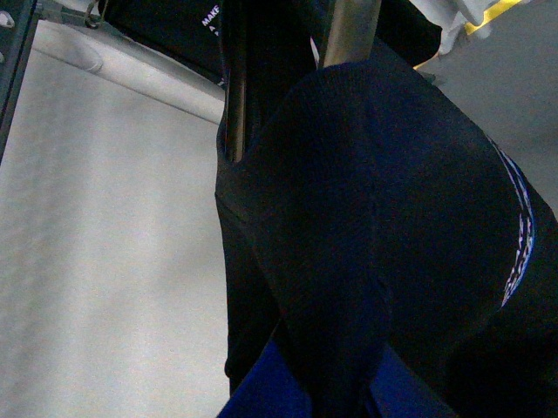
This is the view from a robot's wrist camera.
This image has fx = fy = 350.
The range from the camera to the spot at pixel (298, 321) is 66 millimetres.
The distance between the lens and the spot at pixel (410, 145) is 110 millimetres.
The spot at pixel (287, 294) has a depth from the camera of 69 millimetres.
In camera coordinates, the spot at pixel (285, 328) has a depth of 66 millimetres.
